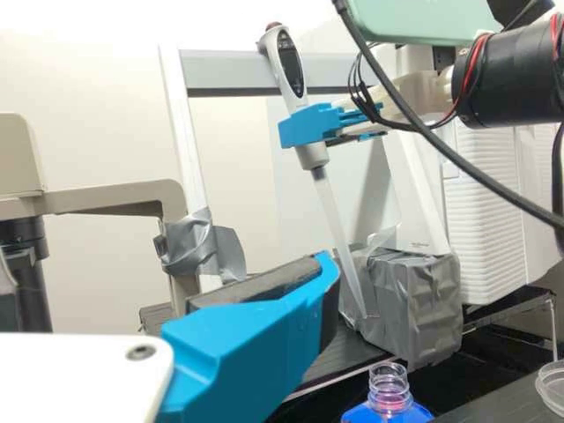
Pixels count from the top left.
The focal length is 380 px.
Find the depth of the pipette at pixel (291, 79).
0.437m.
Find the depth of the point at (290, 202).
0.734m.
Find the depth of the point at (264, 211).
1.134m.
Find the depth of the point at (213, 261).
0.361m.
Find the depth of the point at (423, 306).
0.449m.
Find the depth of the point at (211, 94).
0.437m.
